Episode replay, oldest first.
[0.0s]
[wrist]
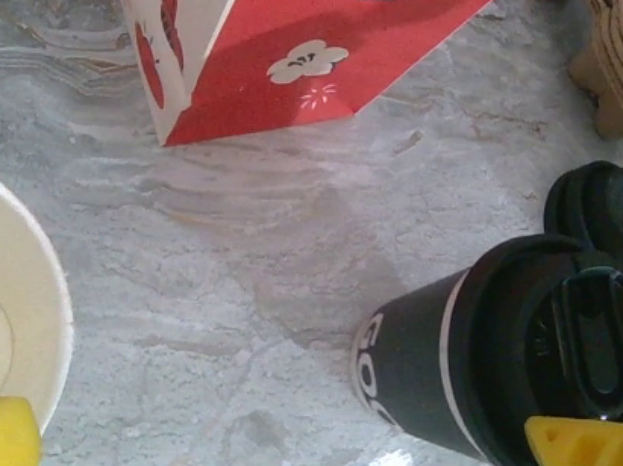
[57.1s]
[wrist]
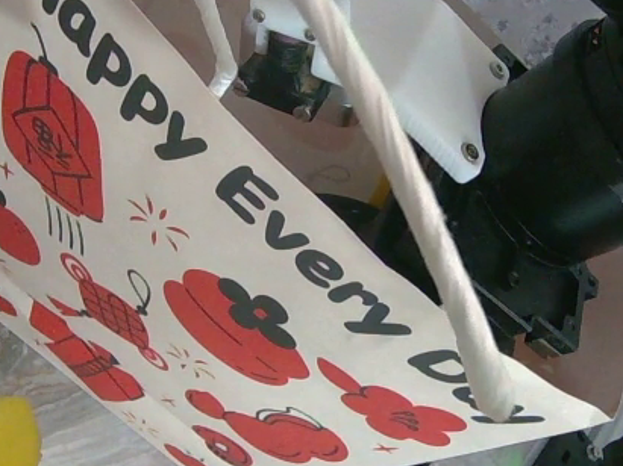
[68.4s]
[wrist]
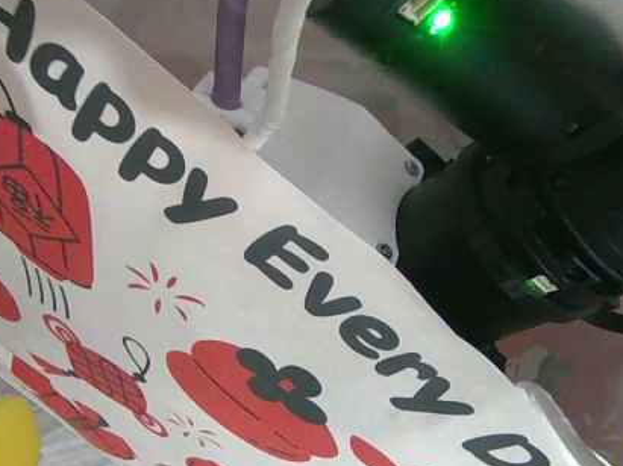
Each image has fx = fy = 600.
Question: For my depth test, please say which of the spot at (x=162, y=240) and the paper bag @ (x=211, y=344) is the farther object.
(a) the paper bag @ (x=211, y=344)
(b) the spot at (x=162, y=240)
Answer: a

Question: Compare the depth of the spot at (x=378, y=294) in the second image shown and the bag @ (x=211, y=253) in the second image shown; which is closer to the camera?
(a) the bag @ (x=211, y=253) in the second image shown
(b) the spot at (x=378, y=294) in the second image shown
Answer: b

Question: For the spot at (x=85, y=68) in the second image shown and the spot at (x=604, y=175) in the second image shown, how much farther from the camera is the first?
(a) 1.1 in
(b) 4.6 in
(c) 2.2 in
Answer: a

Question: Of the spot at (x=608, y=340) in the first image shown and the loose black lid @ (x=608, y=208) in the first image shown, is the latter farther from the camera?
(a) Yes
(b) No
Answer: a

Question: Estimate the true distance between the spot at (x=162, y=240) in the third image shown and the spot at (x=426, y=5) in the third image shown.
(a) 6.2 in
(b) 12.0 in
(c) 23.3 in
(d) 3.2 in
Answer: d

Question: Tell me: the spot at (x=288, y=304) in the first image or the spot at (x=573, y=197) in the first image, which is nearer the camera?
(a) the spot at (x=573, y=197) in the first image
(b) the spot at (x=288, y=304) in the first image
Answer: b

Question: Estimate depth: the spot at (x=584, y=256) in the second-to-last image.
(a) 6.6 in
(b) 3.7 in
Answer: a

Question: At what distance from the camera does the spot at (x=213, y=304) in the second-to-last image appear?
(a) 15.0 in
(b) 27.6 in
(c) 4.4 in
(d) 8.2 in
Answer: d

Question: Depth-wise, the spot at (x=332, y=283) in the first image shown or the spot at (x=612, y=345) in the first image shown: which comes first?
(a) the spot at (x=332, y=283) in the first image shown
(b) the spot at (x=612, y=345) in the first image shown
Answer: b

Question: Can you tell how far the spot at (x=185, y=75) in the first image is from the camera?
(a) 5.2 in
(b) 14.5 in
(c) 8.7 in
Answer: c

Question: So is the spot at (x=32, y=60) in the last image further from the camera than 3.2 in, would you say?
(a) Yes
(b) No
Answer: a

